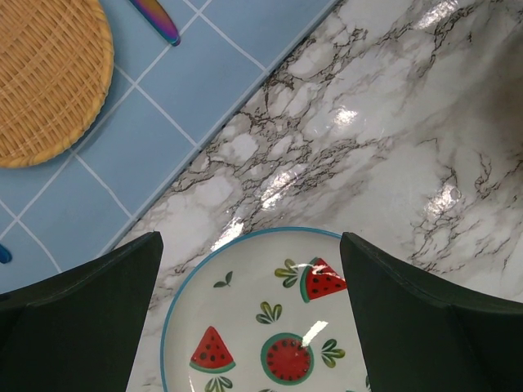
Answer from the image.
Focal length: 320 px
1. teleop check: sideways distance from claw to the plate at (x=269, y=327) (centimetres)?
1.1cm right
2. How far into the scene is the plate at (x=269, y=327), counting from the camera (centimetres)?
25.1cm
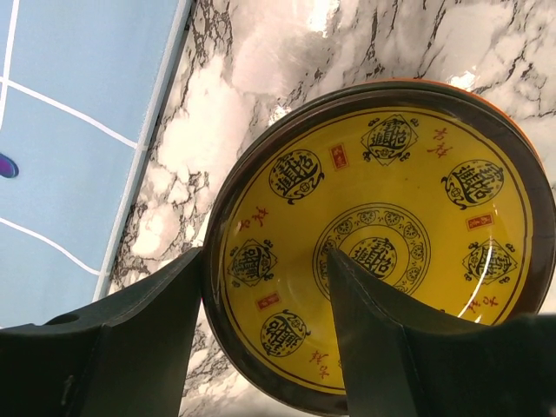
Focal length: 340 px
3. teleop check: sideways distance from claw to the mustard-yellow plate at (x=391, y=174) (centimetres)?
5.3cm right
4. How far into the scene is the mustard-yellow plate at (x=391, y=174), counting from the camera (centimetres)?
14.2cm
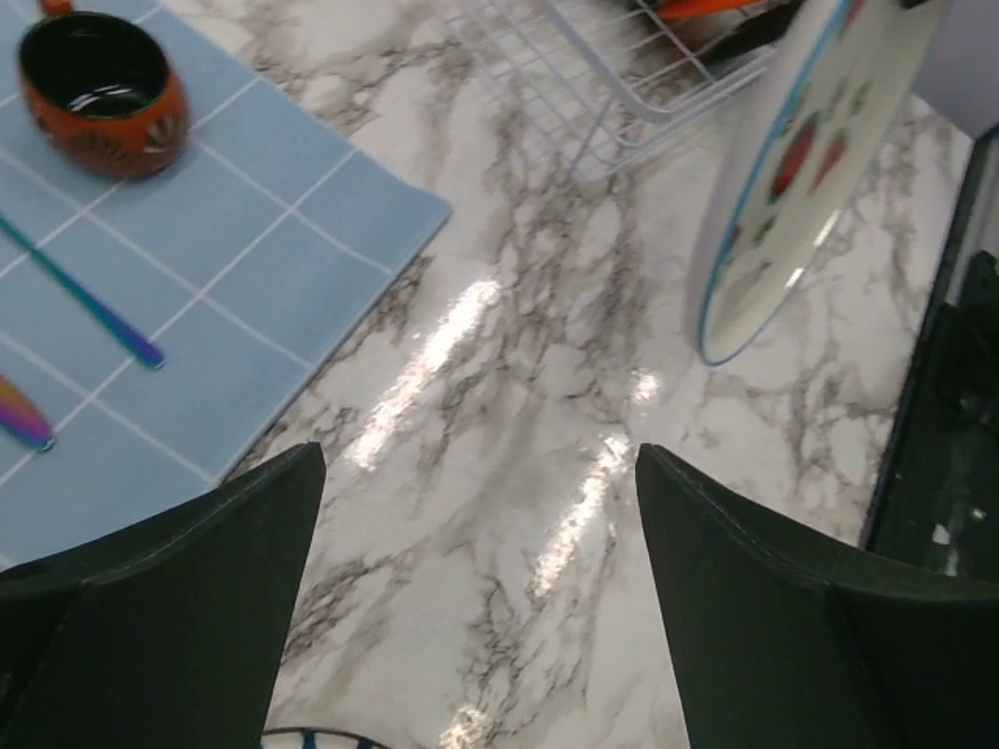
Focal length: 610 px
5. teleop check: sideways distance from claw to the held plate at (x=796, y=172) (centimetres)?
14.8cm right
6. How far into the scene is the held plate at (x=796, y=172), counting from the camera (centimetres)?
29.3cm
